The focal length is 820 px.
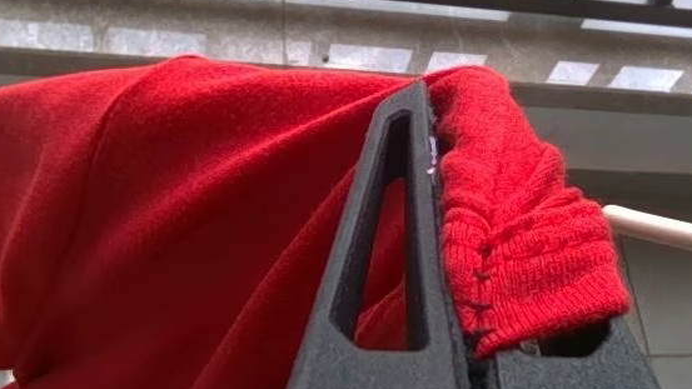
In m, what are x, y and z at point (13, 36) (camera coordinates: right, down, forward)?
(-0.333, -0.159, 0.816)

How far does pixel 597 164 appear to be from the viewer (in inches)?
44.22

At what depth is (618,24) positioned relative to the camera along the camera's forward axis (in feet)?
3.255

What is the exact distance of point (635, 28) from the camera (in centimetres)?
99.6

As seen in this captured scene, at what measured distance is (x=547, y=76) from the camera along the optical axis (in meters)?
0.926

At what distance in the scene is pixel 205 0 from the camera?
2.903ft

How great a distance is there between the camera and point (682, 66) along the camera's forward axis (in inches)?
38.62

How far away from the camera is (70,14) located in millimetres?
841

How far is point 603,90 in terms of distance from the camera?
3.065 feet

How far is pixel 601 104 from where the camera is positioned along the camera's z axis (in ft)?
3.119
